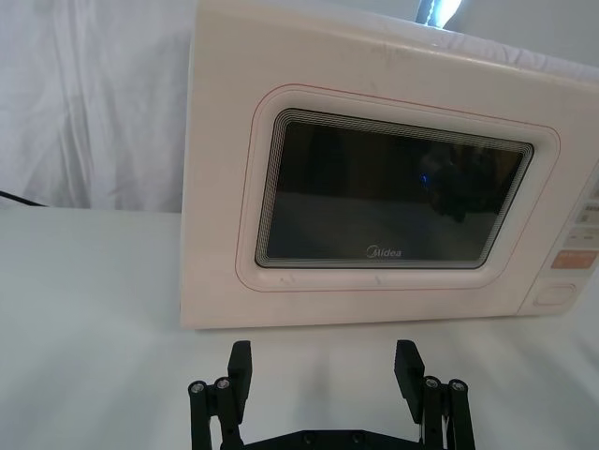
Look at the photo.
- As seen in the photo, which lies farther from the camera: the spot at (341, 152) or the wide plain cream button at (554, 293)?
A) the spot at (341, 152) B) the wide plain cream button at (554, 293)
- B
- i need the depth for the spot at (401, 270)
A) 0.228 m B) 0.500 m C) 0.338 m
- C
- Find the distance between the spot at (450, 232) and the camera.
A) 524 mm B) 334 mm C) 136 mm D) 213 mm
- B
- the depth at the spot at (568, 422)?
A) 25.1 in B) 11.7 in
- B
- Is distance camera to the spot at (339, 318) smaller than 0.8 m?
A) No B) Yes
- B
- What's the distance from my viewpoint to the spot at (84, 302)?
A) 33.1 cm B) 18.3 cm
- A
